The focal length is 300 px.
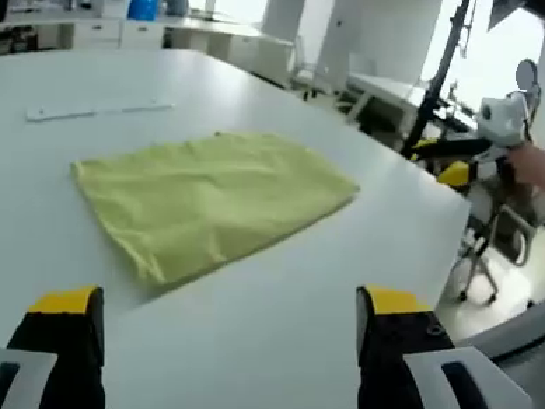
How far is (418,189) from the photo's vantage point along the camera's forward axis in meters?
0.566

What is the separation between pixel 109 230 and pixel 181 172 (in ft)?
0.444

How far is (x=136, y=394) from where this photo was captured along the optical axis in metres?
0.156

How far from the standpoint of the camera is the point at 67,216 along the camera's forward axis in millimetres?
250

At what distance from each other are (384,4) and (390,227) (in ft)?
15.473

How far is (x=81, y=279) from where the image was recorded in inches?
8.10

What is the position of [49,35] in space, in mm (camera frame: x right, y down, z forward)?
(-3312, -2497, 3005)

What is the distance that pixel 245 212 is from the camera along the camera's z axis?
0.342 meters

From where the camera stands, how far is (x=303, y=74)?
3.510 metres

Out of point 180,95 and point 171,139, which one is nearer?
point 171,139

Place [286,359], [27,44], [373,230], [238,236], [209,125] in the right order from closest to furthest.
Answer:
1. [286,359]
2. [238,236]
3. [373,230]
4. [209,125]
5. [27,44]

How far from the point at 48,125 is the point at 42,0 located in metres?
6.221

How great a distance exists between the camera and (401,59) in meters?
3.835

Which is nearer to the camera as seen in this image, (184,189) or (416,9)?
(184,189)

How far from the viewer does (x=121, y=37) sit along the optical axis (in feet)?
6.173

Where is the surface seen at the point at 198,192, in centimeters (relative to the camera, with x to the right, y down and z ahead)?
(-8.6, -1.3, 33.8)

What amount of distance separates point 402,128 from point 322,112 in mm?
2135

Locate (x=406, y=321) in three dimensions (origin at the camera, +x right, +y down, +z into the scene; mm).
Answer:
(46, 40, 88)

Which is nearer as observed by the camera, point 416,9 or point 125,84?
point 125,84

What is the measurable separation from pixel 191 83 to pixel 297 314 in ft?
2.133

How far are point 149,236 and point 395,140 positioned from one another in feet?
9.178

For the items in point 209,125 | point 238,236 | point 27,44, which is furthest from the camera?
point 27,44

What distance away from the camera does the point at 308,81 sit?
334.4 centimetres
